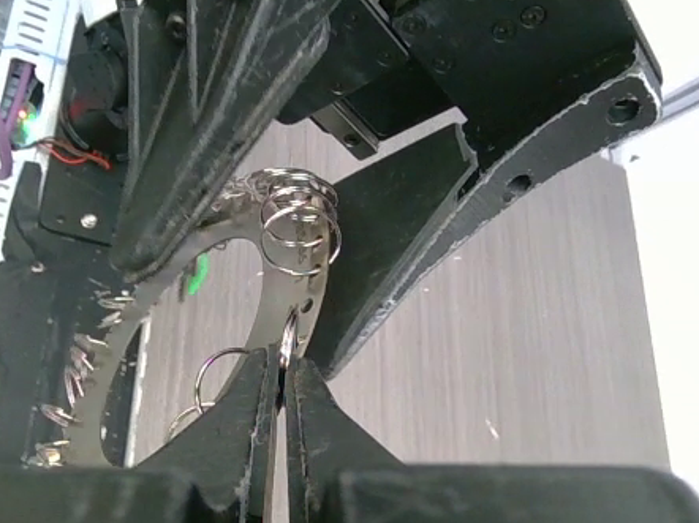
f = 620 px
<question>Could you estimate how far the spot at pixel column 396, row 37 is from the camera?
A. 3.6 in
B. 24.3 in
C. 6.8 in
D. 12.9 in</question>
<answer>C.</answer>
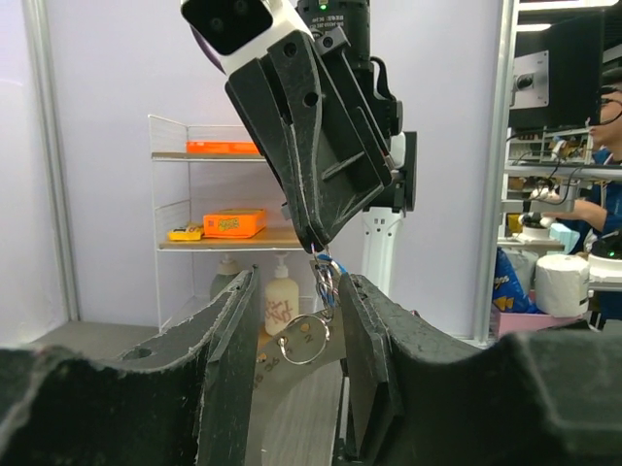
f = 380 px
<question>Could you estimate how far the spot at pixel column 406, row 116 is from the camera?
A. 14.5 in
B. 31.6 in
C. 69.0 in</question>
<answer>B.</answer>
